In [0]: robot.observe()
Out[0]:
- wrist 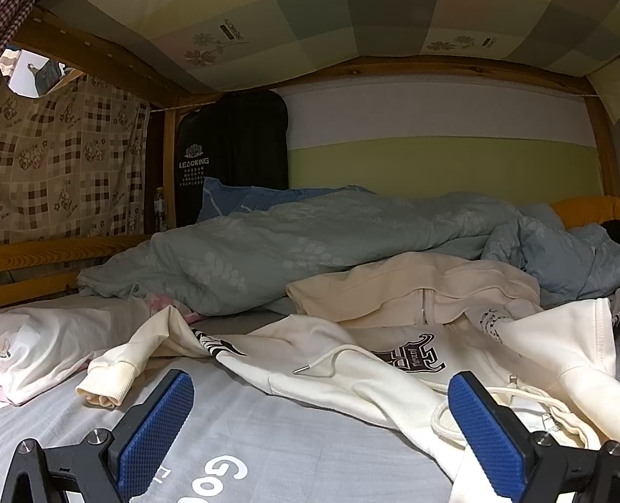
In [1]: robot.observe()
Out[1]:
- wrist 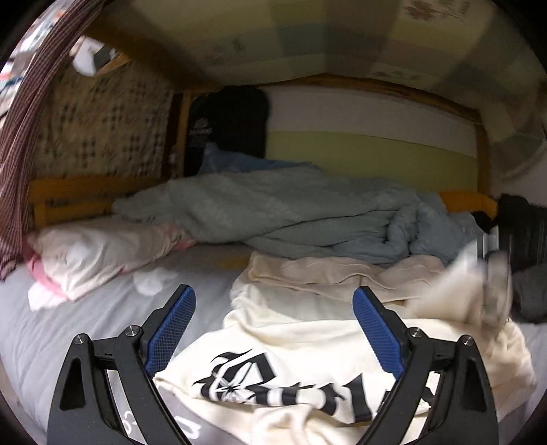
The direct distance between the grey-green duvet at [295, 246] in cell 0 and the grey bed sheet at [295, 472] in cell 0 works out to 53.1 centimeters.
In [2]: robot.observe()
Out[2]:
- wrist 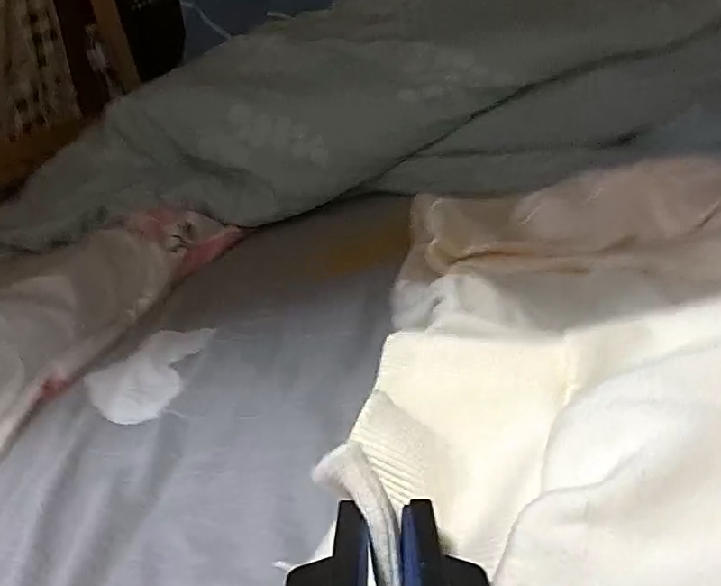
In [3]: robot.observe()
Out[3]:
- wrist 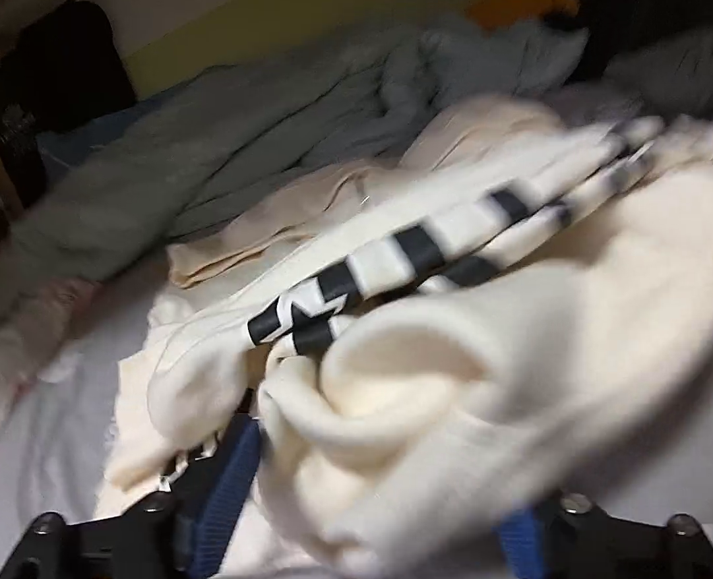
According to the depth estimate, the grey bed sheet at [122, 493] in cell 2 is 25.3 centimeters from the camera.
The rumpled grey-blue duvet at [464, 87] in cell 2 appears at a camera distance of 58.0 centimeters.
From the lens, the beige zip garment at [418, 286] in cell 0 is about 61.3 centimeters away.
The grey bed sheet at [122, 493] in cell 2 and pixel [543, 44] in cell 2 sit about 60.3 centimeters from each other.
